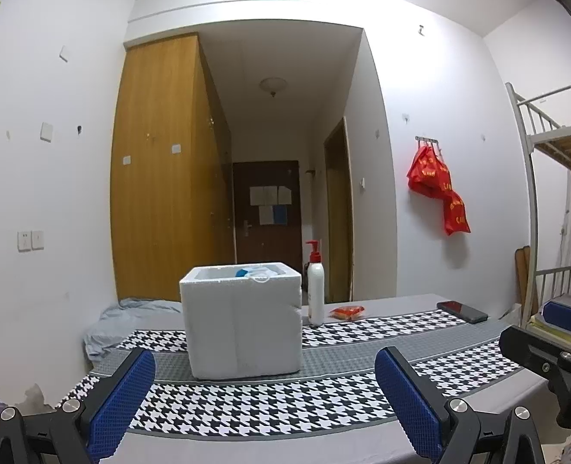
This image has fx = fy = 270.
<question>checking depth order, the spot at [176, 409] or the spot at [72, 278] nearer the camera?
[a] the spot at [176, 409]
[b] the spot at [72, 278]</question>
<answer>a</answer>
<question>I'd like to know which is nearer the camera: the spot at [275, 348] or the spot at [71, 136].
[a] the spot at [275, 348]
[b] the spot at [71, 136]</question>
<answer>a</answer>
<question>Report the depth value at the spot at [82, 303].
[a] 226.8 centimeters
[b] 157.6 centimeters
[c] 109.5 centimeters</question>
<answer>c</answer>
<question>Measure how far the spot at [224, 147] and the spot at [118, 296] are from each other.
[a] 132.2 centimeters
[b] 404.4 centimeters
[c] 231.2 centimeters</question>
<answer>c</answer>
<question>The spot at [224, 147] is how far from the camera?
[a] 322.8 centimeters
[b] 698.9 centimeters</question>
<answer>a</answer>
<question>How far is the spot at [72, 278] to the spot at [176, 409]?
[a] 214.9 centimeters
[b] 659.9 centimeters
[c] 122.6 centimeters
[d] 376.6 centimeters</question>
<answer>c</answer>
